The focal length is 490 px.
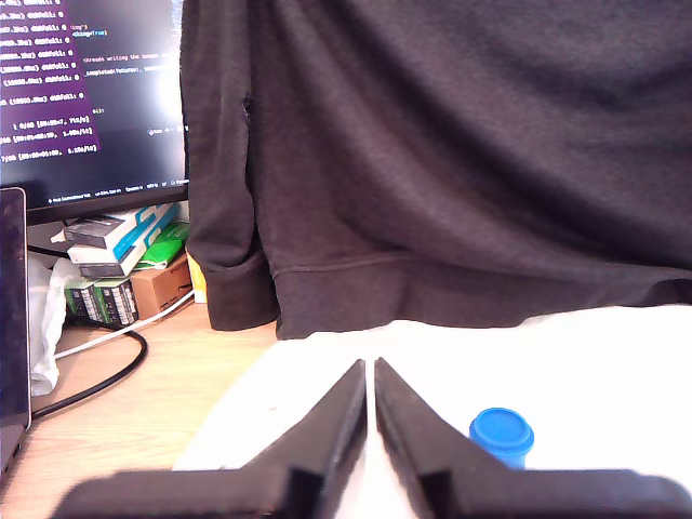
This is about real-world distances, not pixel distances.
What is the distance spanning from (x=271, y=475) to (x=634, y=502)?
0.04 metres

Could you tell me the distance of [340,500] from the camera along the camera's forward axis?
0.288ft

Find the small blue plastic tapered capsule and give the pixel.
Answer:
(501,434)

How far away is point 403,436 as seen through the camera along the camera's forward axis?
88mm

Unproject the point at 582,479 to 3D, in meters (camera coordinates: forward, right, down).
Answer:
(0.055, 0.026, 0.025)

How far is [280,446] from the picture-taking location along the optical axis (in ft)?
0.28

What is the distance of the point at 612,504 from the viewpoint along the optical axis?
0.169ft

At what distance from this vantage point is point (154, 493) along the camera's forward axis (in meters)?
0.06

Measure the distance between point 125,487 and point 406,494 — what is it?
1.85 inches

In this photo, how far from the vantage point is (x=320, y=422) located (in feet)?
0.31

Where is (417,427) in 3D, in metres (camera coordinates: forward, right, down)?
(0.091, 0.013, 0.032)

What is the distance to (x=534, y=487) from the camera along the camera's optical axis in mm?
54

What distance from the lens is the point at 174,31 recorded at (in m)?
0.46
